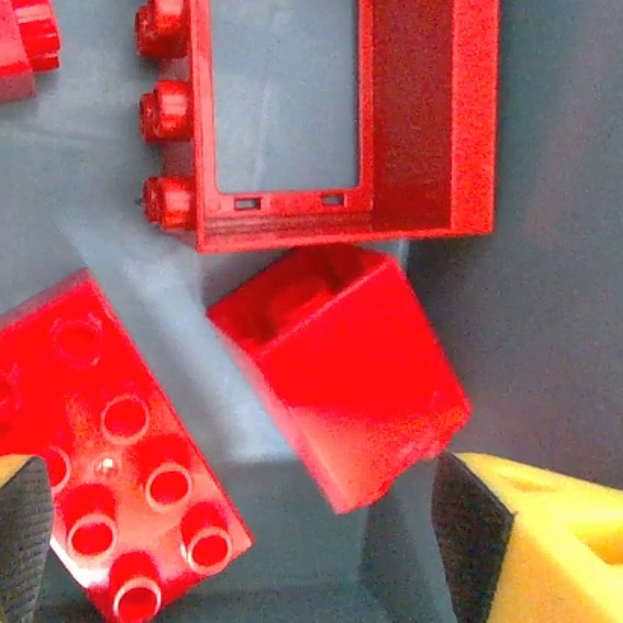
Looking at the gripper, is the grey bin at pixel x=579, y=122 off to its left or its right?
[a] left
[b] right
b

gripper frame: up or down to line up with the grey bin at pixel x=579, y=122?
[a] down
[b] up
b

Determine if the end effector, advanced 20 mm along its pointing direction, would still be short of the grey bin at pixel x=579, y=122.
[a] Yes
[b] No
a

